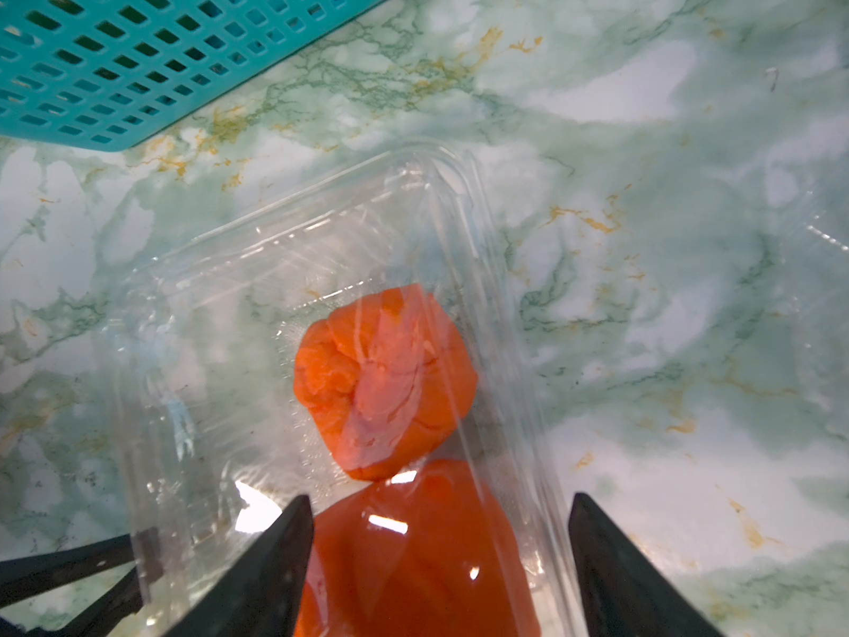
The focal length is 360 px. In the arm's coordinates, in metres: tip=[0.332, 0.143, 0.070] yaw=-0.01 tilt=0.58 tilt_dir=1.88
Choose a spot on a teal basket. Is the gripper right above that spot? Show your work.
Teal basket: pixel (87, 74)
Spot straight below the gripper: (460, 447)
Error right in the picture ≈ -0.148 m
Error up in the picture ≈ 0.146 m
Picture right, in the arm's axes = (cos(yaw), sin(yaw)) = (cos(-0.01), sin(-0.01)) = (1.000, -0.010)
Picture up, in the arm's axes = (-sin(yaw), cos(yaw)) = (0.010, 1.000)
Move = error right × picture right + error up × picture up = -0.148 × (1.000, -0.010) + 0.146 × (0.010, 1.000) = (-0.147, 0.147) m
Target = tip + move = (0.332, 0.143) + (-0.147, 0.147) = (0.185, 0.290) m
Length of the move = √((-0.147)² + 0.147²) = 0.208 m
Lined up (within 0.02 m)? 0.208 ≥ 0.02, so no
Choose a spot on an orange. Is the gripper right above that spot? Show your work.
Orange: pixel (384, 372)
Spot straight below the gripper: (460, 447)
Error right in the picture ≈ -0.018 m
Error up in the picture ≈ 0.034 m
Picture right, in the arm's axes = (cos(yaw), sin(yaw)) = (cos(-0.01), sin(-0.01)) = (1.000, -0.010)
Picture up, in the arm's axes = (-sin(yaw), cos(yaw)) = (0.010, 1.000)
Move = error right × picture right + error up × picture up = -0.018 × (1.000, -0.010) + 0.034 × (0.010, 1.000) = (-0.018, 0.034) m
Target = tip + move = (0.332, 0.143) + (-0.018, 0.034) = (0.314, 0.177) m
Length of the move = √((-0.018)² + 0.034²) = 0.038 m
Lined up (within 0.02 m)? 0.038 ≥ 0.02, so no
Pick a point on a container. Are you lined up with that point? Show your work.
Container: pixel (222, 445)
Spot straight below the gripper: (460, 447)
Error right in the picture ≈ -0.123 m
Error up in the picture ≈ -0.006 m
Picture right, in the arm's axes = (cos(yaw), sin(yaw)) = (cos(-0.01), sin(-0.01)) = (1.000, -0.010)
Picture up, in the arm's axes = (-sin(yaw), cos(yaw)) = (0.010, 1.000)
Move = error right × picture right + error up × picture up = -0.123 × (1.000, -0.010) + (-0.006) × (0.010, 1.000) = (-0.123, -0.005) m
Target = tip + move = (0.332, 0.143) + (-0.123, -0.005) = (0.209, 0.138) m
Length of the move = √((-0.123)² + (-0.005)²) = 0.123 m
Lined up (within 0.02 m)? 0.123 ≥ 0.02, so no
